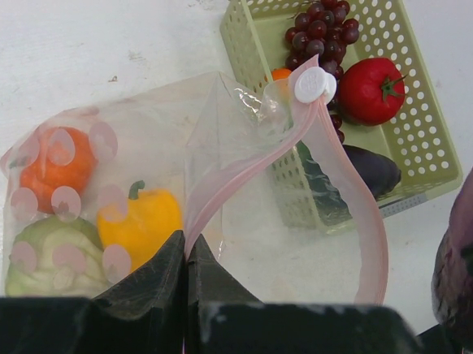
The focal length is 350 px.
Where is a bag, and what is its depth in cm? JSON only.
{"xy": [139, 166], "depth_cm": 38.8}
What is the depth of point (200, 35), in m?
0.434
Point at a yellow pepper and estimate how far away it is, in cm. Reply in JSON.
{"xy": [141, 231], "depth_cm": 28.5}
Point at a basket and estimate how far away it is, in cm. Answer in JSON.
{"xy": [412, 140], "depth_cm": 45.0}
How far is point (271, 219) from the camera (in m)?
0.428
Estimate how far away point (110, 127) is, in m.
0.387
